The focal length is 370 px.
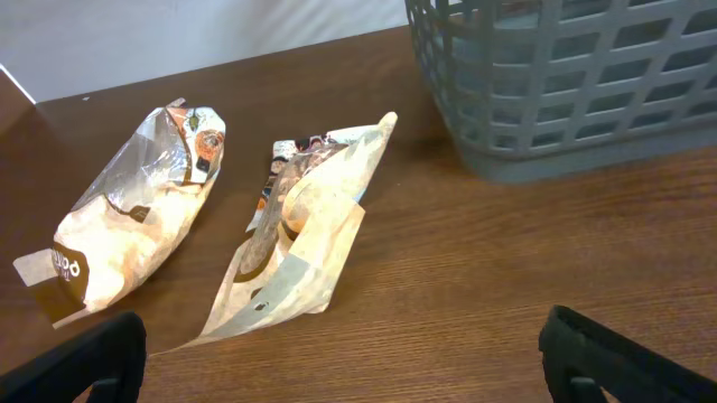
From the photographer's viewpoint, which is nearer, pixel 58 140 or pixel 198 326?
pixel 198 326

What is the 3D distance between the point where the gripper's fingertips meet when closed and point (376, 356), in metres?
0.139

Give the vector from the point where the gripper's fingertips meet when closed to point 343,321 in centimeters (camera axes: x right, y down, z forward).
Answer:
(-1.0, 4.5, 14.5)

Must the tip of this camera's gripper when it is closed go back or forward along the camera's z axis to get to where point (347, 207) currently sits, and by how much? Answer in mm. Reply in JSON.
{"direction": "forward", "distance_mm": 128}

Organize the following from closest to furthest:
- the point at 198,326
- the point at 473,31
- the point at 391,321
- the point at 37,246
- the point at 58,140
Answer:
the point at 473,31 → the point at 391,321 → the point at 198,326 → the point at 37,246 → the point at 58,140

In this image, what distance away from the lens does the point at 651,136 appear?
0.256 metres

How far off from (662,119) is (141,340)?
0.308 meters

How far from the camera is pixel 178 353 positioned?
246mm

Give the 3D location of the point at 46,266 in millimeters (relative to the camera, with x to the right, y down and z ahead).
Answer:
(-269, 56, 309)

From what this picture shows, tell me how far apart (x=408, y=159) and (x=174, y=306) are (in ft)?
0.756

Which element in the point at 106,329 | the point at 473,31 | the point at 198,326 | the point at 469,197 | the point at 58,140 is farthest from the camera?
the point at 58,140

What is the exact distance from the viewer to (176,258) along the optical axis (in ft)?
1.011

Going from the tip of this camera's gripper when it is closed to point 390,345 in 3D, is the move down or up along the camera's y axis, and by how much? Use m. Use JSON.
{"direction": "down", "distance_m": 0.054}

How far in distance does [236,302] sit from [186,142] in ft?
0.480

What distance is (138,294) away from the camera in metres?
0.289

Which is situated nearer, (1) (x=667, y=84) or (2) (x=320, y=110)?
(1) (x=667, y=84)

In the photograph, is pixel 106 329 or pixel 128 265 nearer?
pixel 106 329

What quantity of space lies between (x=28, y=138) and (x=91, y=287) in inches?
16.78

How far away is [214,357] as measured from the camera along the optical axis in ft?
0.786

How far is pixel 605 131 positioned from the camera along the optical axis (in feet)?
0.792

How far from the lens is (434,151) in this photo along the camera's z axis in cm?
34.1

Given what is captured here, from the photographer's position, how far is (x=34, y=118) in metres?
0.577

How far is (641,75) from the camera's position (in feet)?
0.681

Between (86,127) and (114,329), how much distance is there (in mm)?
584

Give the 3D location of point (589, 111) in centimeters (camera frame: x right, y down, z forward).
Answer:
(14.6, -5.8, 22.9)

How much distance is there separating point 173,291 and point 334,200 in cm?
16.2

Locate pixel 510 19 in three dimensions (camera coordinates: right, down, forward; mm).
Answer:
(78, -95, 187)
